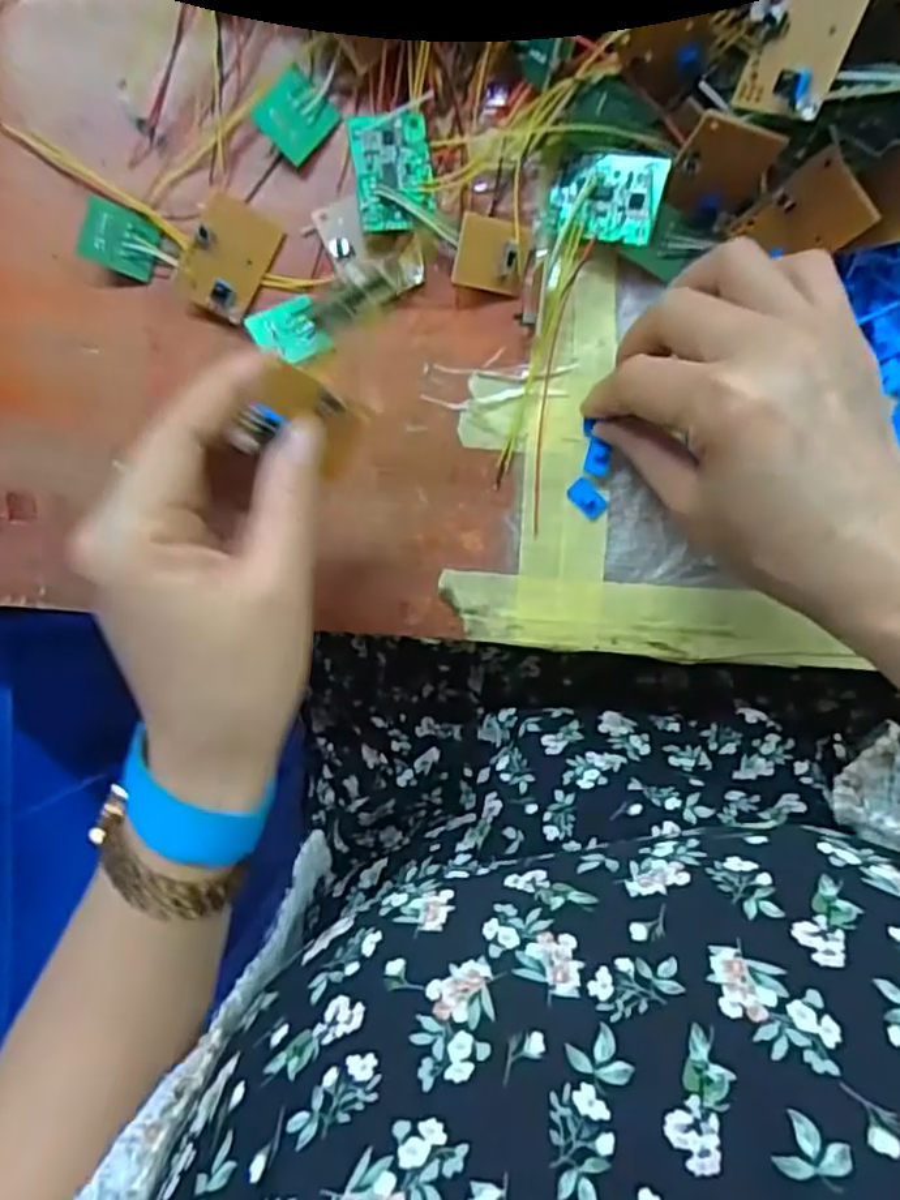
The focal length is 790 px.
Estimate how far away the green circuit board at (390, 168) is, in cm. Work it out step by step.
Edge pixels: (384, 113), (400, 233)
True size ≈ 4.8 cm
Size in pixels = √((400 − 384)² + (233 − 113)²) = 121 px
Distance from the camera = focal length × true size ÷ size in pixels = 790 × 4.8 ÷ 121 = 31.3 cm
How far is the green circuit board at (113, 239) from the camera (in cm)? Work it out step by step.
Edge pixels: (80, 225), (158, 258)
True size ≈ 3.5 cm
Size in pixels = √((158 − 80)² + (258 − 225)²) = 85 px
Distance from the camera = focal length × true size ÷ size in pixels = 790 × 3.5 ÷ 85 = 32.5 cm
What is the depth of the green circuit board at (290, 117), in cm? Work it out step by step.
Edge pixels: (320, 89), (270, 143)
True size ≈ 3.0 cm
Size in pixels = √((320 − 270)² + (143 − 89)²) = 74 px
Distance from the camera = focal length × true size ÷ size in pixels = 790 × 3.0 ÷ 74 = 32.0 cm
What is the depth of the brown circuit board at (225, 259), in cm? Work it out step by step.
Edge pixels: (250, 205), (198, 309)
True size ≈ 4.7 cm
Size in pixels = √((250 − 198)² + (309 − 205)²) = 116 px
Distance from the camera = focal length × true size ÷ size in pixels = 790 × 4.7 ÷ 116 = 32.0 cm
